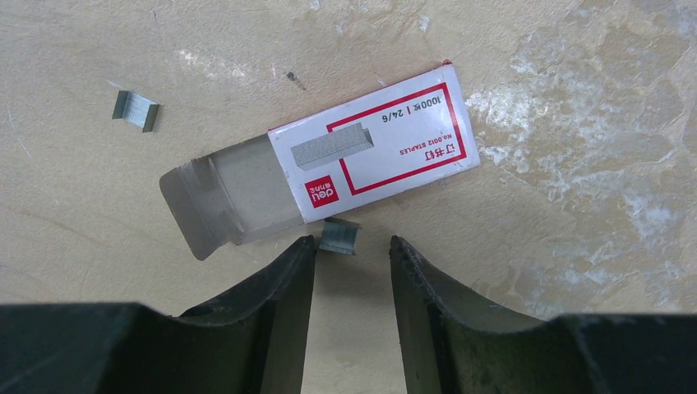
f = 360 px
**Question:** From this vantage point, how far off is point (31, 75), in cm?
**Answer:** 13.7

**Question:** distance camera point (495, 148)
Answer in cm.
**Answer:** 13.8

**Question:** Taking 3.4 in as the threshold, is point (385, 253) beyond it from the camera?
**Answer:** Yes.

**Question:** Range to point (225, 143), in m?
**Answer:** 0.141

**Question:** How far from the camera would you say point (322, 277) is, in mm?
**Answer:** 157

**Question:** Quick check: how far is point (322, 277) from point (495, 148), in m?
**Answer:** 0.089

